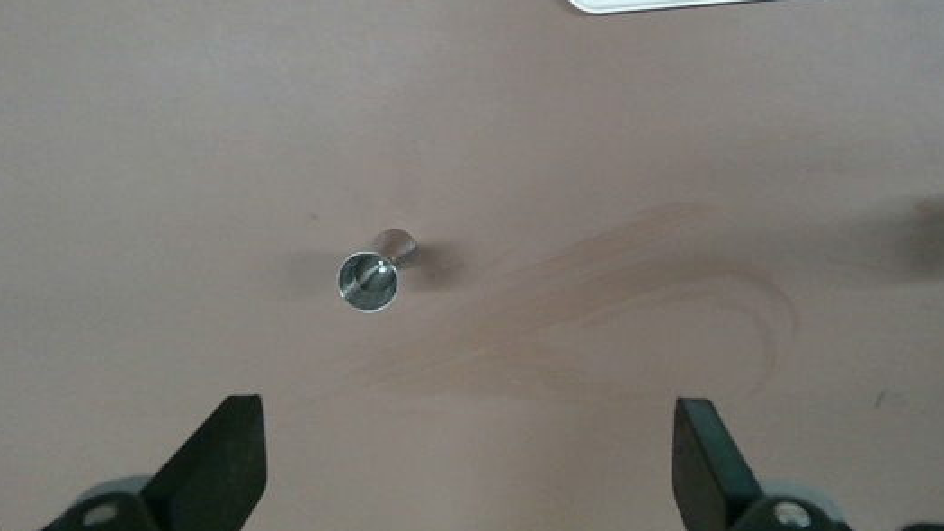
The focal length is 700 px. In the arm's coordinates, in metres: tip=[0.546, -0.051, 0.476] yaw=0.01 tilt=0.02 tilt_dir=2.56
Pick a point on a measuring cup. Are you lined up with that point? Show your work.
Measuring cup: pixel (367, 274)
Going straight down, the gripper lands at: (509, 203)
Gap right in the image ≈ -0.111 m
Gap up in the image ≈ -0.043 m
Image right, in the arm's axes = (cos(yaw), sin(yaw)) = (cos(0.01), sin(0.01)) = (1.000, 0.010)
Image up, in the arm's axes = (-sin(yaw), cos(yaw)) = (-0.010, 1.000)
Move = gap right × image right + gap up × image up = -0.111 × (1.000, 0.010) + (-0.043) × (-0.010, 1.000) = (-0.111, -0.044) m
New position = tip + move = (0.546, -0.051) + (-0.111, -0.044) = (0.435, -0.095) m
Length of the move = √((-0.111)² + (-0.044)²) = 0.119 m
Lined up (within 0.02 m)? 0.119 ≥ 0.02, so no
